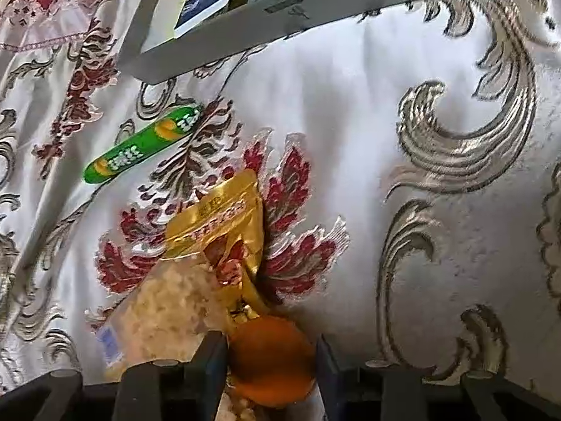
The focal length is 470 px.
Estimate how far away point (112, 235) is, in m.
0.273
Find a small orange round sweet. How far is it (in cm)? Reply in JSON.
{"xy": [271, 359], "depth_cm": 13.6}
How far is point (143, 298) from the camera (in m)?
0.194
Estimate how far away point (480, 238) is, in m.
0.147
